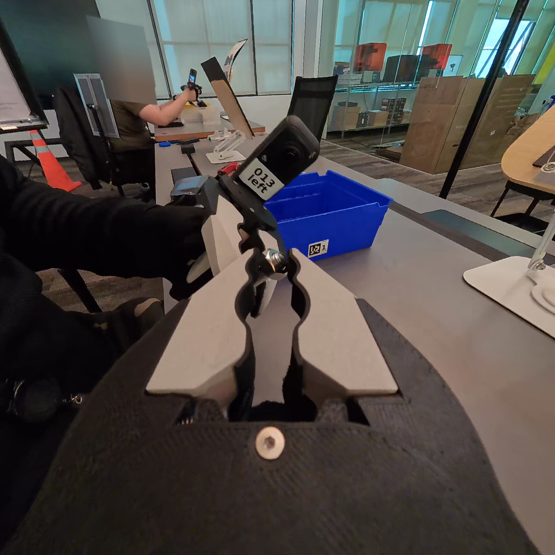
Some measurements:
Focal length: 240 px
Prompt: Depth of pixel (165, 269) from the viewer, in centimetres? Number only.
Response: 31.0

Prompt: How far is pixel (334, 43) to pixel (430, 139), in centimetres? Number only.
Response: 276.8

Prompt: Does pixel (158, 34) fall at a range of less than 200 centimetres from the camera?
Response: No.

